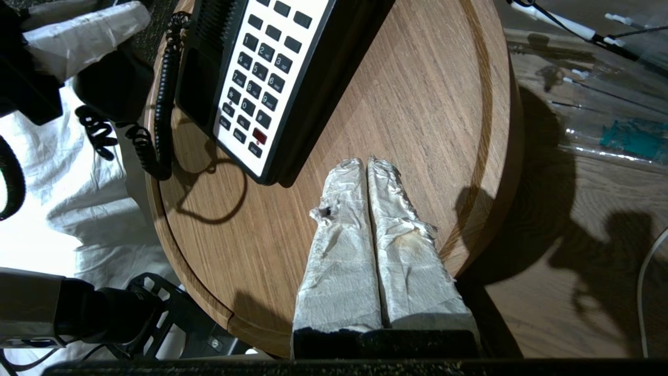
> What's the extra depth of the spot at (556, 203) beyond the spot at (417, 47)?
Looks like 450 mm.
> Checking: how far is the spot at (437, 128) from my camera right now?
Roughly 213 mm.
> Give me the depth of the spot at (253, 25).
Approximately 255 mm.
> which one closer to camera, the spot at (653, 257) or the spot at (411, 278)?
The closer one is the spot at (411, 278).
